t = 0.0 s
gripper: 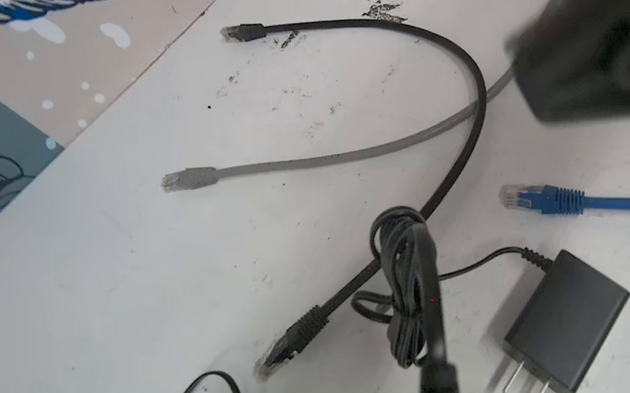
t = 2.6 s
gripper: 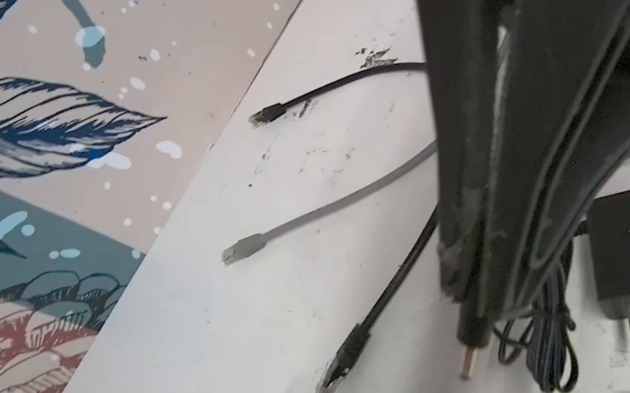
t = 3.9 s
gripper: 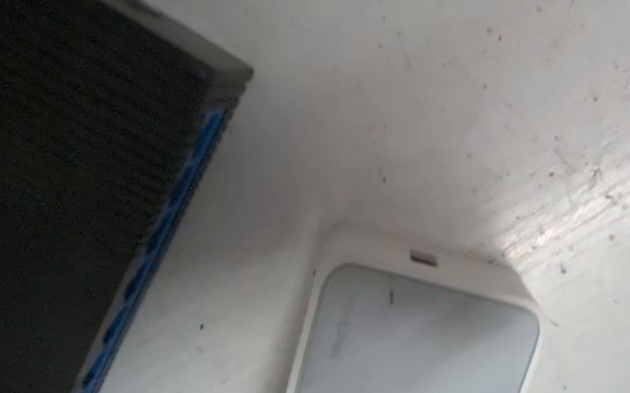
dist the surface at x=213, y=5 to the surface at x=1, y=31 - 46 mm
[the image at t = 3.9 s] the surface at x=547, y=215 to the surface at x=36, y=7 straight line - 141 mm
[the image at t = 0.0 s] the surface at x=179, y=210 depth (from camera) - 373 mm
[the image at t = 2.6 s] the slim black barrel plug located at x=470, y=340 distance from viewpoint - 96 mm
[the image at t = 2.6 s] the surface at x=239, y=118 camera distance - 583 mm
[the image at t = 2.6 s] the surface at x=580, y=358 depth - 186 mm
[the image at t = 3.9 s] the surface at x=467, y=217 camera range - 139 mm
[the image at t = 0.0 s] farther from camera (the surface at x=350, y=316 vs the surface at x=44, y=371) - The surface at x=44, y=371
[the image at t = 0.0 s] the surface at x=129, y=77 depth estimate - 553 mm
